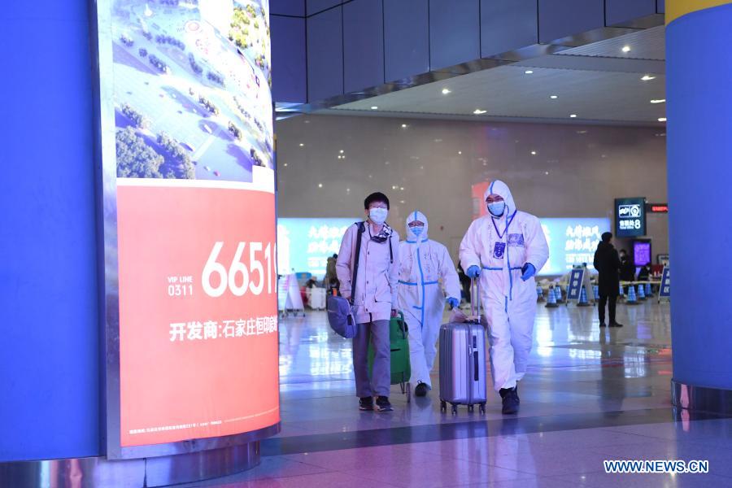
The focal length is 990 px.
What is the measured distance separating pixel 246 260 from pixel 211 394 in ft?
2.62

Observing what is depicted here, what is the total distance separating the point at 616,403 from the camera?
897 centimetres

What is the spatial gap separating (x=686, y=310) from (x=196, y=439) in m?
4.90

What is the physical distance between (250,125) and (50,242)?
1313mm

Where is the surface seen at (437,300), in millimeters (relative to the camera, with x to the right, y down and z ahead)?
(750, 589, 10320)

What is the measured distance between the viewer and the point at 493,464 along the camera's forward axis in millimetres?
6066

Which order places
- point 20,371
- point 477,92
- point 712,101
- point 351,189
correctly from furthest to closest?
point 351,189
point 477,92
point 712,101
point 20,371

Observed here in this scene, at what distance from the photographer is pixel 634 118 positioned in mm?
35125

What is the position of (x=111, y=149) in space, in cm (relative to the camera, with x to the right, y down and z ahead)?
(-137, -51, 532)

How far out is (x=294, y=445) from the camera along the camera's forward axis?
699cm

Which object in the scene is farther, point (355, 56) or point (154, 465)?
point (355, 56)

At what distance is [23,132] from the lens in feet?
17.5

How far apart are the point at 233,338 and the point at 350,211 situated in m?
27.4

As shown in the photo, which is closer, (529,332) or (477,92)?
(529,332)

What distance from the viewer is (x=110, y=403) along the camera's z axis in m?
5.31

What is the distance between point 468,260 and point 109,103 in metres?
4.20

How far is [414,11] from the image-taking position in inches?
643

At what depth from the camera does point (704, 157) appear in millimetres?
8438

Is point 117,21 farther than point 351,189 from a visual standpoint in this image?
No

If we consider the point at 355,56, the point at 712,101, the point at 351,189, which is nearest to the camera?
the point at 712,101

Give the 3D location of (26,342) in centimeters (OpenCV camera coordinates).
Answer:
(-182, 53, 531)

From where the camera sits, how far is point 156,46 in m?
5.41

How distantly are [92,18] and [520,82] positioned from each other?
22.1 meters
